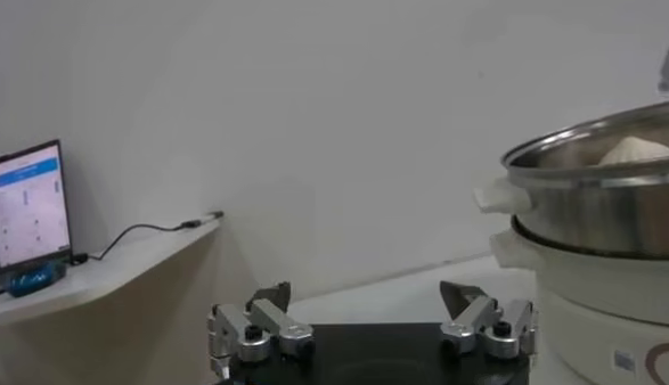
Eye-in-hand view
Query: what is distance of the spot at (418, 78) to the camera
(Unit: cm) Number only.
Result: 66.8
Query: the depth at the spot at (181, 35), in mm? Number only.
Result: 718
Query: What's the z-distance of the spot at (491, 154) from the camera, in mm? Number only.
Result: 673
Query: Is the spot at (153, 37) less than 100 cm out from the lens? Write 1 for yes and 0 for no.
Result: 1
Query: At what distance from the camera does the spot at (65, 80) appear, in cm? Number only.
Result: 77.0
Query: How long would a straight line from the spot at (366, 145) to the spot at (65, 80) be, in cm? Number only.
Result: 62.1
